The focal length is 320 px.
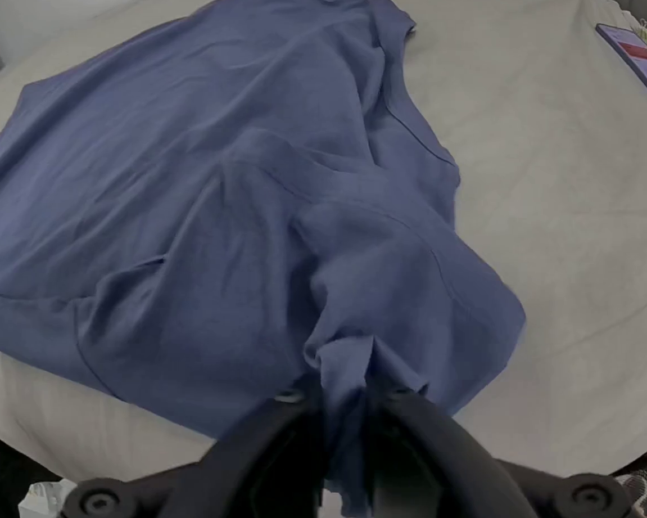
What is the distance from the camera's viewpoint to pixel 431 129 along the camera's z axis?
7.22 inches

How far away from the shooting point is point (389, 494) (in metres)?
0.074

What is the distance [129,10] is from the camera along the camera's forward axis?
1.796ft

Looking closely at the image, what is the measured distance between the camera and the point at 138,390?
0.476 feet

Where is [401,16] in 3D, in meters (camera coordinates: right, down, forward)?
(0.068, -0.222, 0.230)

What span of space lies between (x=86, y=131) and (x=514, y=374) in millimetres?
392

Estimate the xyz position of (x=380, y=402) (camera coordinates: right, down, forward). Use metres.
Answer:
(0.015, 0.039, 0.081)

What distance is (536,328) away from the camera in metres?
0.124

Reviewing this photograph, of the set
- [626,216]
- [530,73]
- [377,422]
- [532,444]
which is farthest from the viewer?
[530,73]

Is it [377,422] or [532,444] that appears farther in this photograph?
[532,444]

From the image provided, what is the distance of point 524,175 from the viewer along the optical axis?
0.158 meters

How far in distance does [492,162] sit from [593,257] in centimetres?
8.1

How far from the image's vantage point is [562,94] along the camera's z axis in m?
0.185

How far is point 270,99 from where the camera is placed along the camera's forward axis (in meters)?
0.207

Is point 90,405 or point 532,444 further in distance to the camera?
point 90,405

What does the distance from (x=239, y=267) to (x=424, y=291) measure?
0.089 metres

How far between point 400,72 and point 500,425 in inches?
9.29

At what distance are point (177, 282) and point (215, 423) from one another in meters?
0.073

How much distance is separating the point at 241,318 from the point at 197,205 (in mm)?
70

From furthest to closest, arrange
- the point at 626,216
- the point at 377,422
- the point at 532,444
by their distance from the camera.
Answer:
1. the point at 626,216
2. the point at 532,444
3. the point at 377,422

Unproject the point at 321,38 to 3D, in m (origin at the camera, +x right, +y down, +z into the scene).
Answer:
(-0.005, -0.183, 0.224)

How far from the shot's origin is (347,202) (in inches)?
5.91
